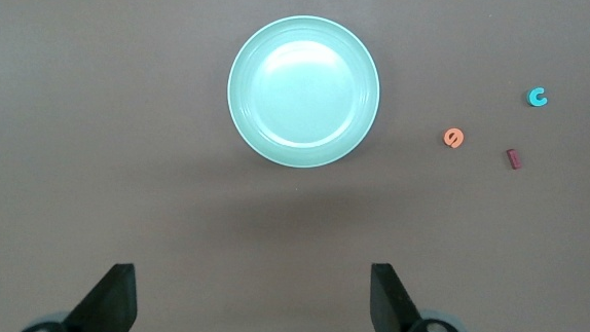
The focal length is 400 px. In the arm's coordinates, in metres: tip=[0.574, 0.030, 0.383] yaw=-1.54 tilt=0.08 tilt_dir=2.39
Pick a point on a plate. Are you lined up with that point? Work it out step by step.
Plate: pixel (302, 78)
Going straight down, the gripper lands at: (288, 126)
Error right in the image: about 0.020 m
Error up in the image: about 0.063 m
Image right, in the arm's axes = (cos(yaw), sin(yaw)) = (cos(-1.54), sin(-1.54)) = (0.031, -1.000)
Image up, in the arm's axes = (-sin(yaw), cos(yaw)) = (1.000, 0.031)
Move = error right * image right + error up * image up = 0.020 * (0.031, -1.000) + 0.063 * (1.000, 0.031) = (0.064, -0.018) m
Target = tip + move = (0.574, 0.030) + (0.064, -0.018) = (0.638, 0.012) m
Distance to move = sqrt(0.064^2 + (-0.018)^2) = 0.066 m
Lined up (within 0.02 m)? 0.066 >= 0.02, so no
